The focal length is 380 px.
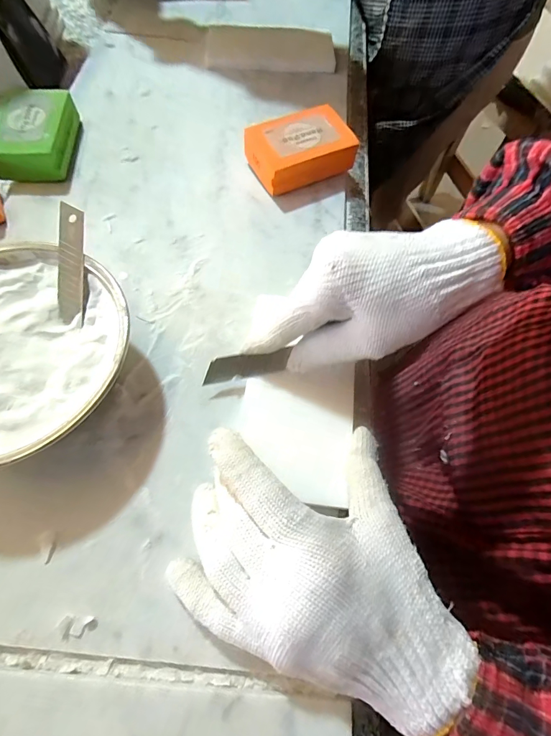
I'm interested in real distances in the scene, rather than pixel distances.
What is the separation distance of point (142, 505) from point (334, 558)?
12.5 centimetres

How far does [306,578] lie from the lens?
0.554 feet

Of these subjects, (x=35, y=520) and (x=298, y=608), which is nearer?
(x=298, y=608)

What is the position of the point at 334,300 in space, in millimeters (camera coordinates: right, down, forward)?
(33, -38, 211)

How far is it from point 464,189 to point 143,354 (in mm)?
1573

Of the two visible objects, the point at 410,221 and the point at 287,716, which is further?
the point at 410,221

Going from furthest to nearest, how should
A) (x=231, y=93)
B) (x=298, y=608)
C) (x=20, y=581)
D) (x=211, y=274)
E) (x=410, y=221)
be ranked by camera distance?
(x=410, y=221), (x=231, y=93), (x=211, y=274), (x=20, y=581), (x=298, y=608)

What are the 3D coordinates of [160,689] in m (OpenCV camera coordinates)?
(-0.060, 0.167, 0.196)

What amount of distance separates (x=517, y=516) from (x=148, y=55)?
2.068ft

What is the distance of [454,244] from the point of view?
0.21 metres

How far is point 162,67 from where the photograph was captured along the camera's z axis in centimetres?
43.9

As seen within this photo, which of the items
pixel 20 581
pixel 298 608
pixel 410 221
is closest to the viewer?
pixel 298 608

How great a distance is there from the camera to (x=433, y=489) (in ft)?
1.44

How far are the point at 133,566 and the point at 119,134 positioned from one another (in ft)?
1.31

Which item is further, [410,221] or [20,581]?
[410,221]

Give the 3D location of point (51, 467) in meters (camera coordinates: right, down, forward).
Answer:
(-0.144, 0.064, 0.243)

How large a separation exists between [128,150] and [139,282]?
16.8 centimetres

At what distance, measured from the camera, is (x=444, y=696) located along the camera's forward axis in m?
0.17

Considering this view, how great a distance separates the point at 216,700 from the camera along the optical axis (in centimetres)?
19.3

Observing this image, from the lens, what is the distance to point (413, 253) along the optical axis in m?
0.21

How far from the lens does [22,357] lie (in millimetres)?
225

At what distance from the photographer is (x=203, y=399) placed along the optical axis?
10.45 inches

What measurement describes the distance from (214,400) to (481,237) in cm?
19.3
